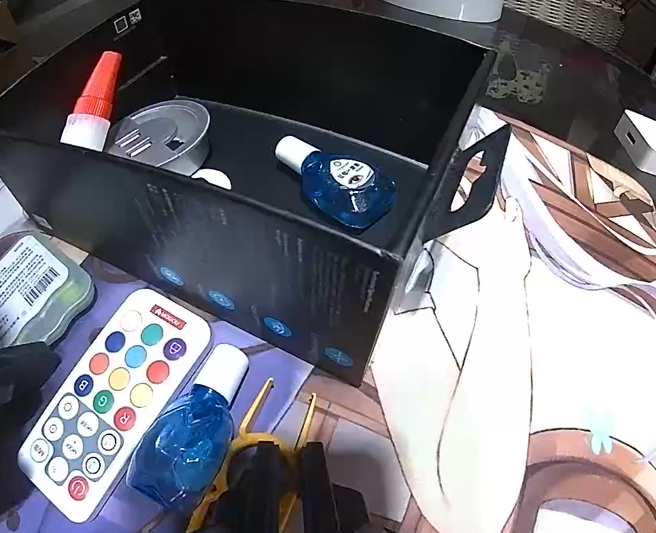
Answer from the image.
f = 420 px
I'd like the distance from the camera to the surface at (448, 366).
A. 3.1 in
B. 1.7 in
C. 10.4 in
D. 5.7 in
D
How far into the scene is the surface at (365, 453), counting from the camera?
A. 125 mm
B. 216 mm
A
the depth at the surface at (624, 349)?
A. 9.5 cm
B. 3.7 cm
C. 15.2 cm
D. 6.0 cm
C
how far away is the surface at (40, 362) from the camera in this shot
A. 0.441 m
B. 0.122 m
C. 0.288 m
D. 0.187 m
B
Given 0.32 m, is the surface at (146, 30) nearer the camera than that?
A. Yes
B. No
A
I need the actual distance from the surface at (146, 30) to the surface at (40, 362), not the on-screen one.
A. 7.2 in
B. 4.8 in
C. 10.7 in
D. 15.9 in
A
